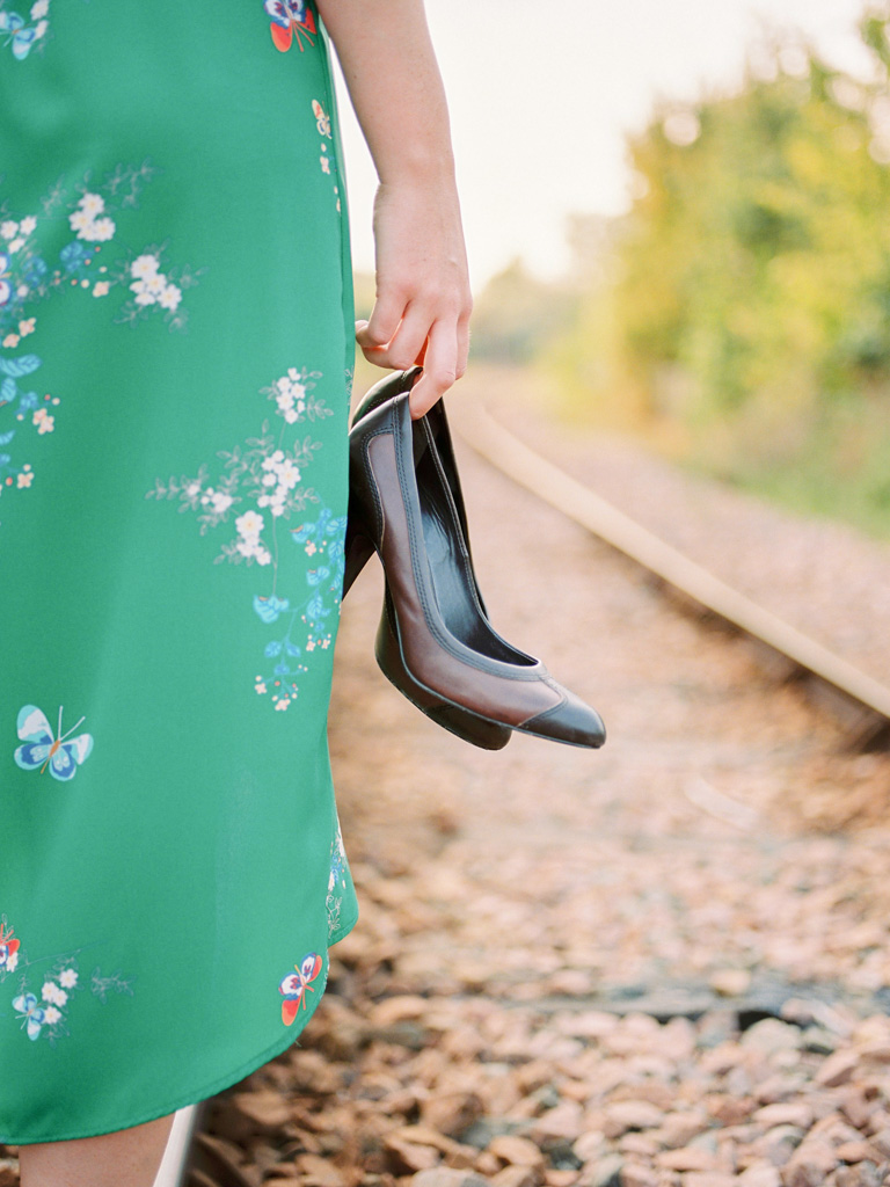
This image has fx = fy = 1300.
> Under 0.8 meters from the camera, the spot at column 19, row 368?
Yes
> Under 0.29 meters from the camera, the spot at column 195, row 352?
No
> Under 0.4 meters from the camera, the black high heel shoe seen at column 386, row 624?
No
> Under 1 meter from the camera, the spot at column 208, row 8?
Yes
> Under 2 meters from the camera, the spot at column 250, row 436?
Yes
